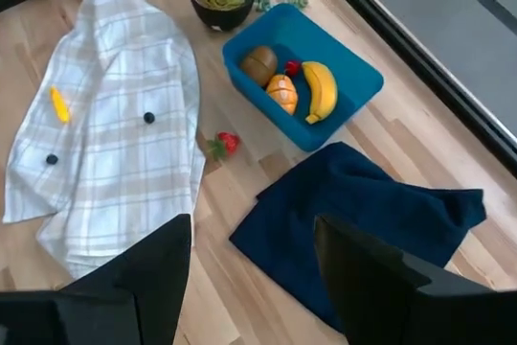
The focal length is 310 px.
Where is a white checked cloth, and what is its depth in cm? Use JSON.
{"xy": [116, 134], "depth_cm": 43.4}
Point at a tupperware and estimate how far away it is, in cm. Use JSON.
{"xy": [350, 91], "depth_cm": 44.4}
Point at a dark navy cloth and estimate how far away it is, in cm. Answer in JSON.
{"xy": [365, 220], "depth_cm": 38.4}
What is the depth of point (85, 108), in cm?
45.9
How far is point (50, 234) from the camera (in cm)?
38.2
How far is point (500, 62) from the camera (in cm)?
142.8
